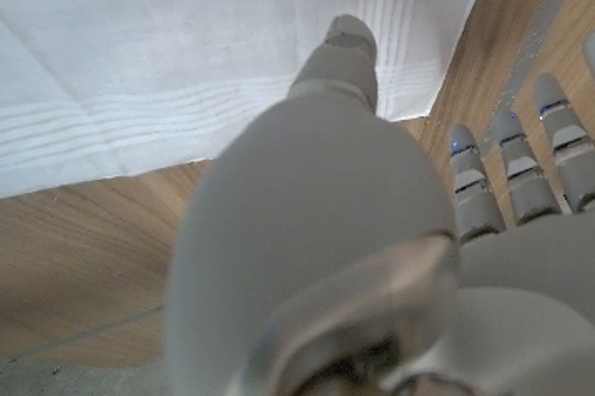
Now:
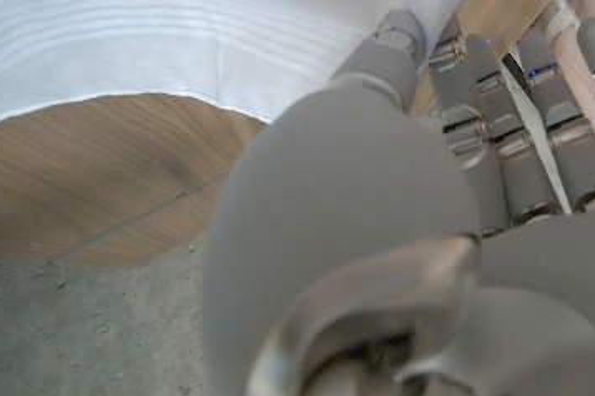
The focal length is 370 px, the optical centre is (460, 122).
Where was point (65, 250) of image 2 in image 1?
[29, 349]
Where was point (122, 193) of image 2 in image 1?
[83, 302]
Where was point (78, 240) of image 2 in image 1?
[42, 342]
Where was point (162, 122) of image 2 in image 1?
[110, 239]
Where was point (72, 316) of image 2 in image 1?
out of view
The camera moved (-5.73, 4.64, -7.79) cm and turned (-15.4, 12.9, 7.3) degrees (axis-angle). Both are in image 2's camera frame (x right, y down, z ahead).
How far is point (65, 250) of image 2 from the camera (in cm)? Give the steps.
Match in image 1: (29, 349)
Lens distortion: small, but non-square pixels can throw off triangulation
Depth: about 38.5 cm
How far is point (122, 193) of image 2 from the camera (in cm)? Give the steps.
Match in image 1: (83, 302)
Lens distortion: small, but non-square pixels can throw off triangulation
Depth: about 35.4 cm
